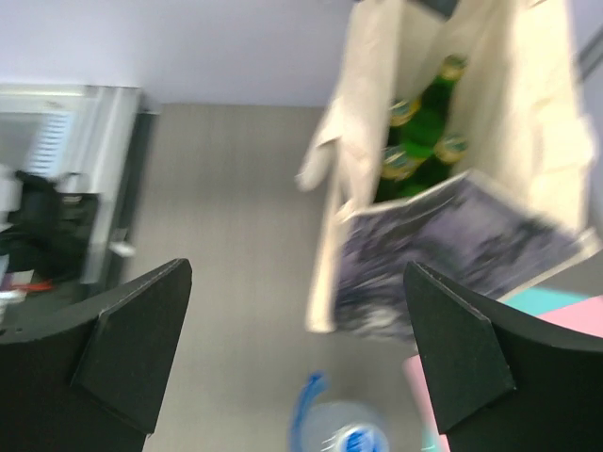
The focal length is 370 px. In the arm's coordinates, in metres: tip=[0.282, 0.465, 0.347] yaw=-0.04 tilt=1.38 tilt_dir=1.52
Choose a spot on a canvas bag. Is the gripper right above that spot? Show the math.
Canvas bag: pixel (522, 120)
Where the gripper would land: (281, 374)
Gap right in the image ≈ 0.178 m
Gap up in the image ≈ 0.155 m
Image right, in the arm's axes = (cos(yaw), sin(yaw)) = (cos(-0.04), sin(-0.04)) = (0.999, -0.040)
Image up, in the arm's axes = (-sin(yaw), cos(yaw)) = (0.040, 0.999)
Move = gap right × image right + gap up × image up = 0.178 × (0.999, -0.040) + 0.155 × (0.040, 0.999) = (0.184, 0.148) m
Target = tip + move = (0.282, 0.465) + (0.184, 0.148) = (0.466, 0.613) m
Length of the move = √(0.184² + 0.148²) = 0.236 m
Lined up (within 0.02 m)? 0.236 ≥ 0.02, so no
